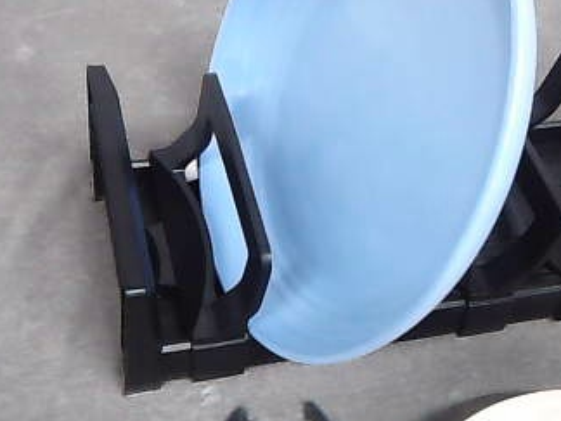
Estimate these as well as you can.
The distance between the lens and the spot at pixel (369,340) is 0.271 metres.
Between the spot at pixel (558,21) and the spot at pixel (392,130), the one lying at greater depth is the spot at pixel (558,21).
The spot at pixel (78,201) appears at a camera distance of 0.398 metres.
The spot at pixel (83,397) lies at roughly 0.334 metres from the camera.
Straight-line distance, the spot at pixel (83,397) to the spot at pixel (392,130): 0.171 metres.
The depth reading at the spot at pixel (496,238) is 0.379 metres.
